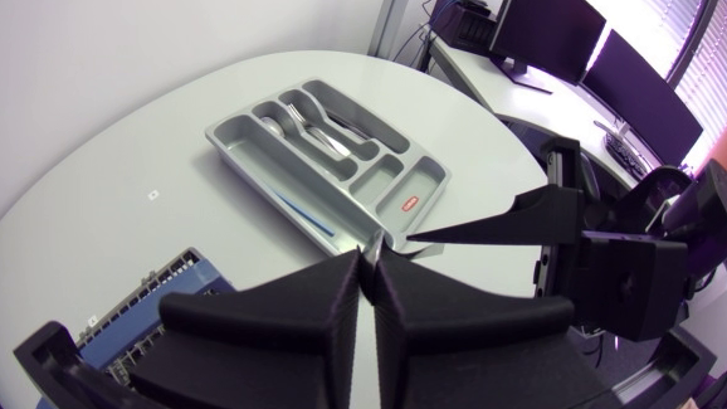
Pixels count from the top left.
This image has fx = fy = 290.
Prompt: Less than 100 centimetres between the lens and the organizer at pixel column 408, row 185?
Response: yep

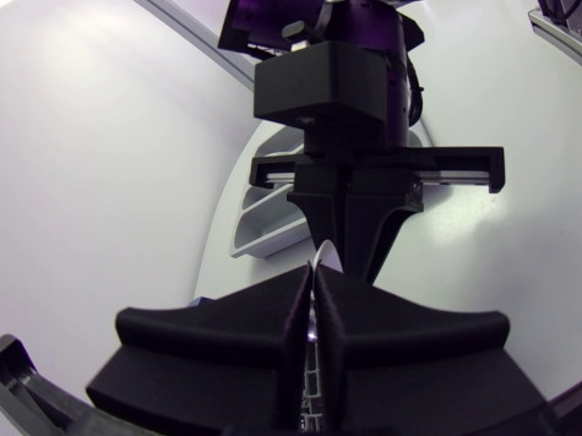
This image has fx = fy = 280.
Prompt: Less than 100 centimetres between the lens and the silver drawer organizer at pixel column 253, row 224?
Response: yep

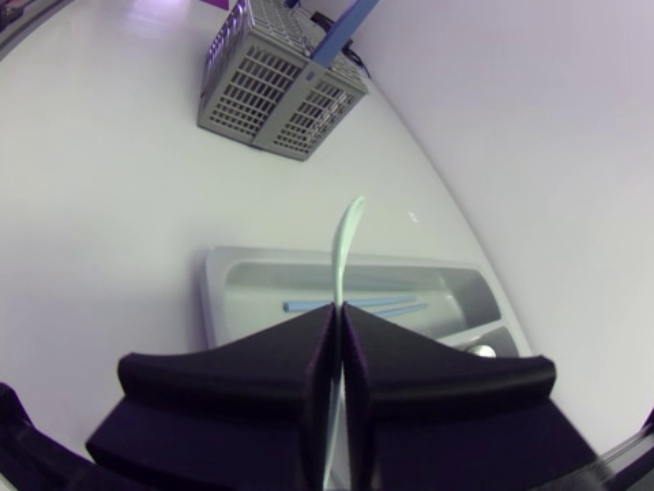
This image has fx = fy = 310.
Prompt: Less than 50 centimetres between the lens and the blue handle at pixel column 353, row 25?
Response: yep

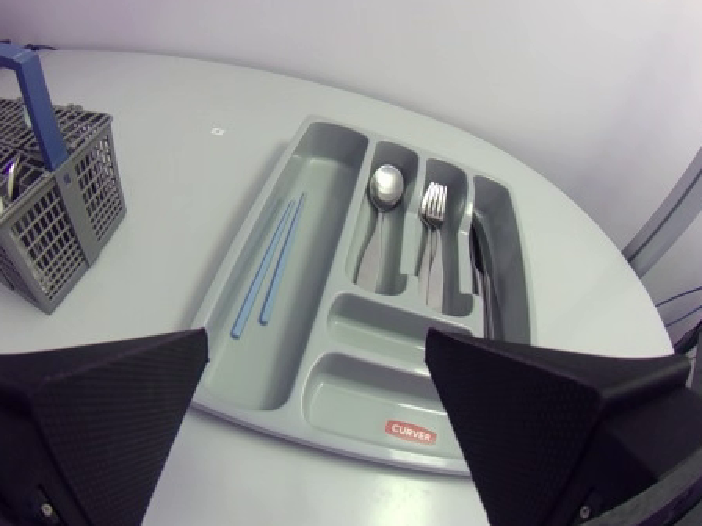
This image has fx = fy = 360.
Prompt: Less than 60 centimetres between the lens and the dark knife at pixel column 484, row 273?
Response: yep

